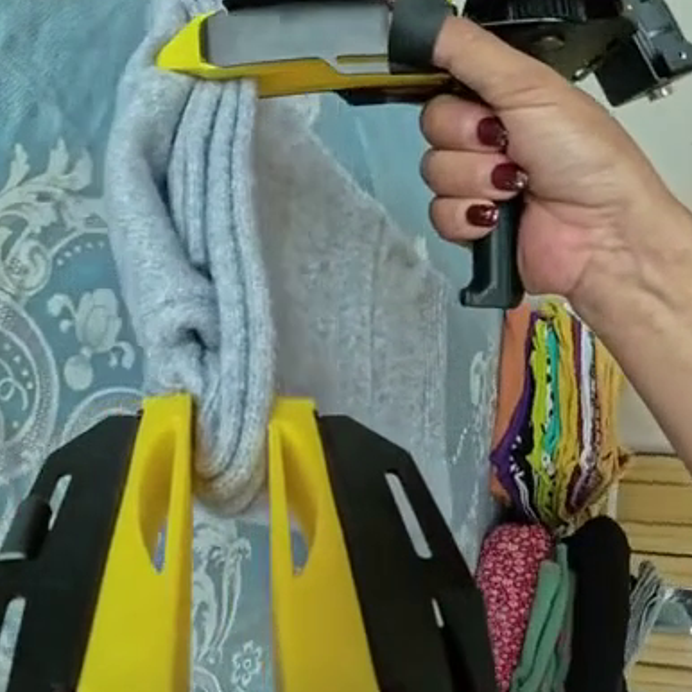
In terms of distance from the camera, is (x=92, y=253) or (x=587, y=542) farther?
(x=587, y=542)

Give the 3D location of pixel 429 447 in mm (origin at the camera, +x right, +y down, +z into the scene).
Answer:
(136, 156, 795)

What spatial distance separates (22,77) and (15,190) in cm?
8.4

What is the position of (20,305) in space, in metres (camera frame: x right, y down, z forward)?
(-0.192, -0.030, 0.261)

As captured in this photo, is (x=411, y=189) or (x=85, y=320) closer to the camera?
(x=85, y=320)

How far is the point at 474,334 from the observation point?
1.044m

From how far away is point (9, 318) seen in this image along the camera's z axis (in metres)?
0.254

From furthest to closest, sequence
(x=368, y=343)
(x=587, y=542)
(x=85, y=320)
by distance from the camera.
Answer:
(x=587, y=542) > (x=368, y=343) > (x=85, y=320)

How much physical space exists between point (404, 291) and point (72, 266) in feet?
1.476

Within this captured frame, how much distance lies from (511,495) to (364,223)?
856 mm

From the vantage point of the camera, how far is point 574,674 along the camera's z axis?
2.789 ft

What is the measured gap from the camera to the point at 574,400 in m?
1.124

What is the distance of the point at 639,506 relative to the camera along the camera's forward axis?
1962mm

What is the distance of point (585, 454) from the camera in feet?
3.439

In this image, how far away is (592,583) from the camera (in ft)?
3.083

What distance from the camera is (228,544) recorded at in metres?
0.385

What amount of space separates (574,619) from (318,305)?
2.916 feet

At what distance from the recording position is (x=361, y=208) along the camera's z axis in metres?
0.574

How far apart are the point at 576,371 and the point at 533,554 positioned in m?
0.434

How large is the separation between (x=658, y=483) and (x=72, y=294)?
237.0 centimetres

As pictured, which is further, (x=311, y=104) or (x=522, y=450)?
(x=522, y=450)

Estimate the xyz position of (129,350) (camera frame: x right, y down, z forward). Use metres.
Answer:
(-0.149, 0.000, 0.330)

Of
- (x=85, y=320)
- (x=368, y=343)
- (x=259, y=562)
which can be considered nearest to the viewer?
(x=85, y=320)
